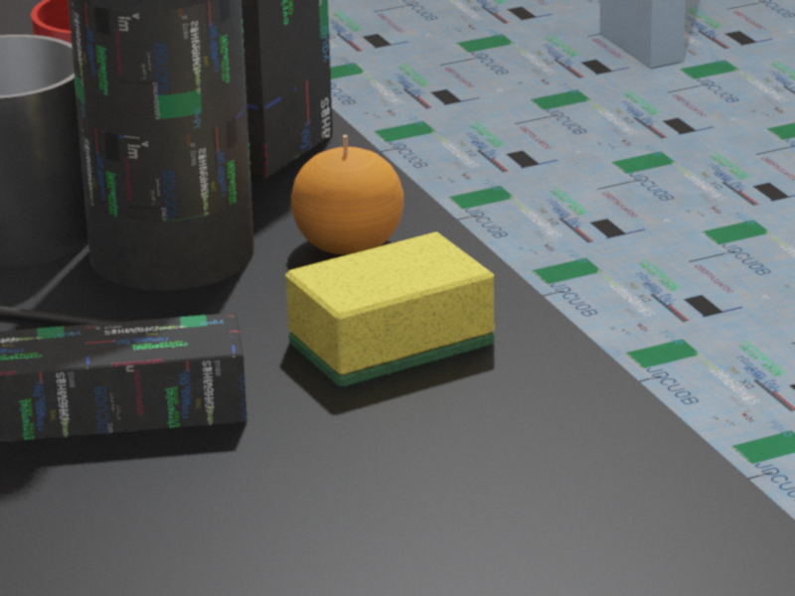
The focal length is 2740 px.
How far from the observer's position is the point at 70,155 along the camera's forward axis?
1.448m

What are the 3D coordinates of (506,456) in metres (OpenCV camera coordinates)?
(0.050, 0.073, 1.269)

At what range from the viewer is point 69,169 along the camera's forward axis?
1.450 metres

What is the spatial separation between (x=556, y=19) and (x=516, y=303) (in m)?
2.692

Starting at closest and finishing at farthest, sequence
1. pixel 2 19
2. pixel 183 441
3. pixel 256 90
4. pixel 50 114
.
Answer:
pixel 183 441, pixel 50 114, pixel 256 90, pixel 2 19

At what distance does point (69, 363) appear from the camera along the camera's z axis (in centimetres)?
128.2

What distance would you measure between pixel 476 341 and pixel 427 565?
0.198 meters

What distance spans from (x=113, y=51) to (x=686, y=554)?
0.399 meters

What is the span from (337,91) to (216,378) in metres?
2.565

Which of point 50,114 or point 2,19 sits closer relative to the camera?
point 50,114

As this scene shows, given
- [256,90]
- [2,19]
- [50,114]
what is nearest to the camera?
[50,114]

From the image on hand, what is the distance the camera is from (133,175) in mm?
1401

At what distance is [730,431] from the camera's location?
296.6cm

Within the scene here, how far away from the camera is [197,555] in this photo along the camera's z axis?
47.22 inches

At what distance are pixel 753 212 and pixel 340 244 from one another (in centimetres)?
207.4

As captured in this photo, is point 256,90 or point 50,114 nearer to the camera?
point 50,114

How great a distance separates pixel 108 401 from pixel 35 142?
0.655 ft

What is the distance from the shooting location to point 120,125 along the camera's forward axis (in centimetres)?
139.0

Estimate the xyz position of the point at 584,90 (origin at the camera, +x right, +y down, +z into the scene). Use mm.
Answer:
(261, -288, 3816)

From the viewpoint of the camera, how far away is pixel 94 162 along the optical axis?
4.635 ft

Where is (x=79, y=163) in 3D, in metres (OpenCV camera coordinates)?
(-0.169, -0.071, 1.456)

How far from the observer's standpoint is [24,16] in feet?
5.859
